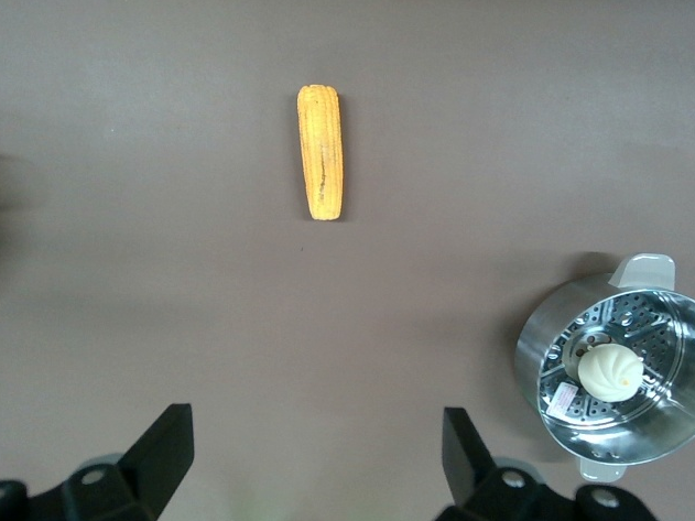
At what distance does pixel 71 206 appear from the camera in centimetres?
54.4

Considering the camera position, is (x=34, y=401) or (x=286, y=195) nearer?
(x=286, y=195)

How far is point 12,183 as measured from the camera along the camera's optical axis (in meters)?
0.54

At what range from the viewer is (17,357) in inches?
23.31

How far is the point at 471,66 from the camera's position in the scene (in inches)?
19.84

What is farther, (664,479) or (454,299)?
(664,479)

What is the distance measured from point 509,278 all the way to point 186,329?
0.44 m

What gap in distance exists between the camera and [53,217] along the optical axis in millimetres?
547

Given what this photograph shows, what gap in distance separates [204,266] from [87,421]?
300 mm

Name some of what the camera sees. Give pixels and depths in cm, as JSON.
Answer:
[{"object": "corn", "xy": [321, 152], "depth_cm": 48.7}]

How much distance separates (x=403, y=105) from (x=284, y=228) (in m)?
0.21

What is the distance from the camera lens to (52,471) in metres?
0.64

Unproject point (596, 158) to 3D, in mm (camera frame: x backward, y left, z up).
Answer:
(-527, -311, 128)

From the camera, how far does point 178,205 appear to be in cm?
54.3

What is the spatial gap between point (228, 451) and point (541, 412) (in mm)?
437

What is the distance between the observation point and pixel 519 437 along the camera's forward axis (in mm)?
618

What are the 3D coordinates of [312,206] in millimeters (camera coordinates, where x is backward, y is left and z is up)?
(-514, 42, 65)

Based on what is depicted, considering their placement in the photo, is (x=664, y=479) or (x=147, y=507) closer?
(x=147, y=507)
